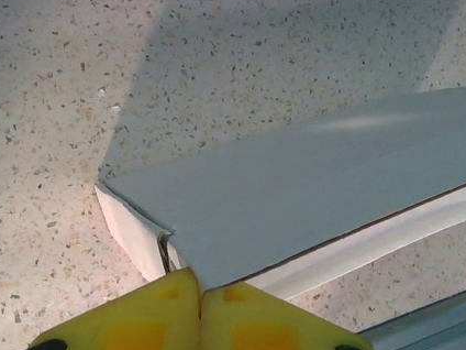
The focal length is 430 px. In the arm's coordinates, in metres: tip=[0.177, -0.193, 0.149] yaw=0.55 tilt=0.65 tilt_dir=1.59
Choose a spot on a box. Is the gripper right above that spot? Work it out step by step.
Box: pixel (284, 209)
Where the gripper would land: (115, 231)
Error right in the image: about 0.027 m
Error up in the image: about 0.017 m
Image right, in the arm's axes = (cos(yaw), sin(yaw)) = (cos(0.55), sin(0.55)) = (0.853, 0.523)
Image up, in the arm's axes = (-sin(yaw), cos(yaw)) = (-0.523, 0.853)
Move = error right * image right + error up * image up = 0.027 * (0.853, 0.523) + 0.017 * (-0.523, 0.853) = (0.014, 0.029) m
Goal = tip + move = (0.177, -0.193) + (0.014, 0.029) = (0.191, -0.164) m
Distance to move = sqrt(0.014^2 + 0.029^2) = 0.032 m
Lined up (within 0.02 m)? 0.032 >= 0.02, so no
